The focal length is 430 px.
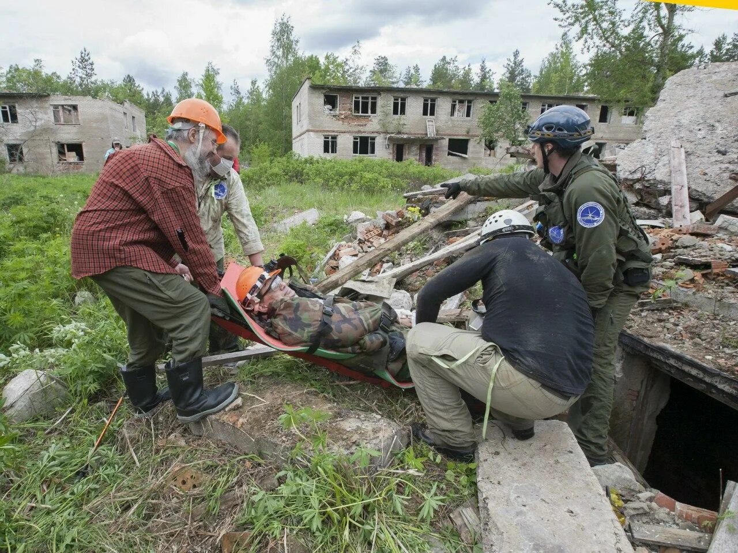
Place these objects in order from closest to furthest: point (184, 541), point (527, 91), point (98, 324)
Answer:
point (184, 541) → point (98, 324) → point (527, 91)

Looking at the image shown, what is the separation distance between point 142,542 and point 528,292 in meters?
2.43

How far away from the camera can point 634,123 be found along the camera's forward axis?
2819cm

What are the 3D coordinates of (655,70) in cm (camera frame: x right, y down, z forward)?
(1401, -1007, 2103)

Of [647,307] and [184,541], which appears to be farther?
[647,307]

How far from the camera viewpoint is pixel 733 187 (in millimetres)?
5938

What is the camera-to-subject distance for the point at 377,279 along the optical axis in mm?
5297

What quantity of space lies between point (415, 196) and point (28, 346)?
18.3 ft

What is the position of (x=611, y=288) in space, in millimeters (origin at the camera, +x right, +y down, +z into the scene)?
(1655, 79, 2934)

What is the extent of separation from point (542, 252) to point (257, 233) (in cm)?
248

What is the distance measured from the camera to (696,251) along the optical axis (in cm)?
480

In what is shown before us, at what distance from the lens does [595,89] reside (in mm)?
22422

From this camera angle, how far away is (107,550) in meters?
2.19

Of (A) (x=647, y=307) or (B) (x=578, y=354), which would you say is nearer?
(B) (x=578, y=354)

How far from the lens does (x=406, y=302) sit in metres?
4.95

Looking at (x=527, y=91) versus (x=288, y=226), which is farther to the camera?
(x=527, y=91)

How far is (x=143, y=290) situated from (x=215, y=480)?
120cm

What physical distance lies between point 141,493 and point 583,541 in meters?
2.37

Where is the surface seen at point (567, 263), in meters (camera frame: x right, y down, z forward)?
(1.46, -0.10, 3.16)

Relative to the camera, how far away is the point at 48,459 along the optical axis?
2713mm

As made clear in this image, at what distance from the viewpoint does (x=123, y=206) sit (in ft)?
8.21

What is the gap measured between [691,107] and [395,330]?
7.20 metres

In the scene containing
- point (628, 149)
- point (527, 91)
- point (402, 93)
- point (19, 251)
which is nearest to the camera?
point (19, 251)
